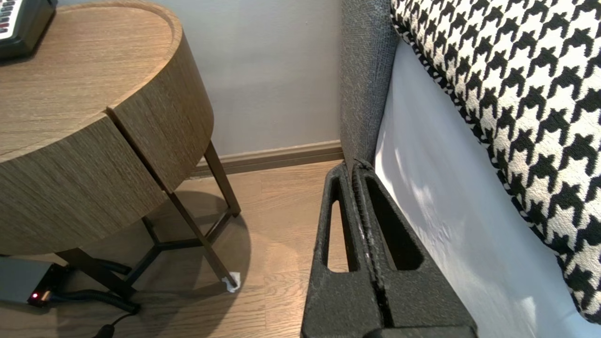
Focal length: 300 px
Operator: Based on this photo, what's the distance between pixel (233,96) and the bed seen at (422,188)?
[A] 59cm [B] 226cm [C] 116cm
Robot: A
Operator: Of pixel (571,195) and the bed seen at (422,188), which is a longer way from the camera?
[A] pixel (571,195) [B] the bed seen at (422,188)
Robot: B
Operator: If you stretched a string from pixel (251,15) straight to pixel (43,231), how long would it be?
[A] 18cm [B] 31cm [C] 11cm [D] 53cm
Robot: D
